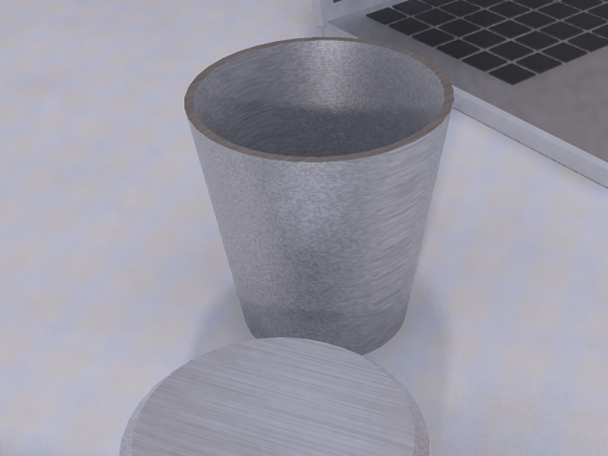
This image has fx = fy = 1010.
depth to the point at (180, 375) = 12 inches
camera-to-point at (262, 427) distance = 11 inches
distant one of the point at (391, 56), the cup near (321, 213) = The point at (391, 56)
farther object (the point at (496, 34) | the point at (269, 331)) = The point at (496, 34)
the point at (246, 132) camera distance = 14 inches
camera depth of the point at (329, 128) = 15 inches
